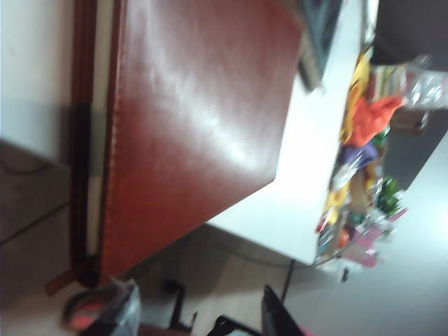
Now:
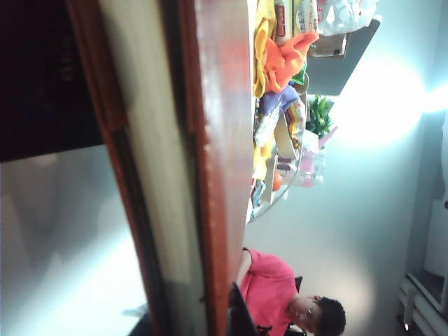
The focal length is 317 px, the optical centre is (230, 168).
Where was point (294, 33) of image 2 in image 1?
[382, 96]
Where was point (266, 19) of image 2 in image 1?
[361, 80]
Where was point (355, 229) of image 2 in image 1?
out of view
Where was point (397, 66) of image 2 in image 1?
out of view
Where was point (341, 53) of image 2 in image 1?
[421, 127]
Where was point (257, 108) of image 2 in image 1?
[339, 153]
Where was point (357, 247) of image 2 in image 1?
out of view
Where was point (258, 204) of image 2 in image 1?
[321, 255]
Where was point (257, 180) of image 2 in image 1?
[327, 223]
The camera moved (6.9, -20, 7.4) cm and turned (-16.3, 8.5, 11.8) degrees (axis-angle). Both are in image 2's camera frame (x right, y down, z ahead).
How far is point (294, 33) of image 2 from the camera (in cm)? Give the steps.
Match in image 1: (382, 96)
Lens distortion: small
Corrected for the turn = (382, 96) rotated by (16.3, -8.5, -11.8) degrees = (314, -29)
Parallax in y = -29 - 33 = -62 px
Pixels from centre = -29 - 168 = -197 px
Depth = (focal length * move down - pixels from centre * move ahead) / parallax = (317 * (-20) - (-197) * 7.4) / (-62) = (-6340 - (-1457.8)) / (-62) = -4882.2 / (-62) = 78.7 cm
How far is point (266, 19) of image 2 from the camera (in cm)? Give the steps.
Match in image 1: (361, 80)
Lens distortion: small
Corrected for the turn = (361, 80) rotated by (16.3, -8.5, -11.8) degrees = (291, -45)
Parallax in y = -45 - 19 = -64 px
Pixels from centre = -45 - 168 = -213 px
Depth = (focal length * move down - pixels from centre * move ahead) / parallax = (317 * (-20) - (-213) * 7.4) / (-64) = (-6340 - (-1576.2)) / (-64) = -4763.8 / (-64) = 74.4 cm
